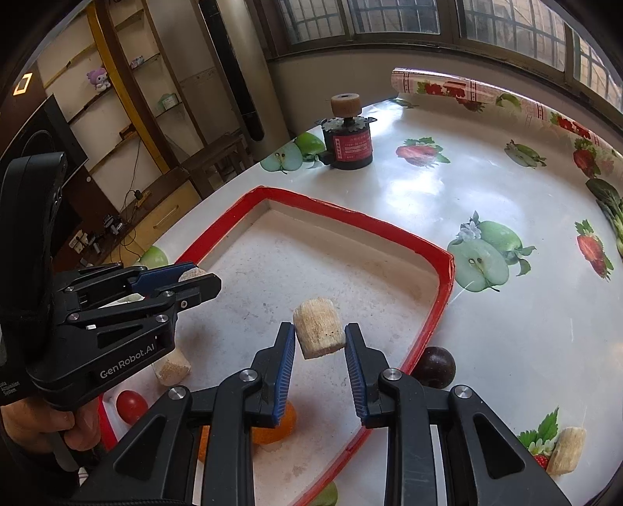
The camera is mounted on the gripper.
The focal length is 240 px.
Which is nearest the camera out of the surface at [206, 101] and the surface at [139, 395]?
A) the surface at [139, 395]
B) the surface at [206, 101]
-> A
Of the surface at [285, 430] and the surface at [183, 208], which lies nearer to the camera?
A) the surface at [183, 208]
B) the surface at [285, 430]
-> B
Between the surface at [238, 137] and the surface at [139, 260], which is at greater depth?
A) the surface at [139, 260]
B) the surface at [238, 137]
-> B
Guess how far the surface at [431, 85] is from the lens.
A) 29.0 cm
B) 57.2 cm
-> A
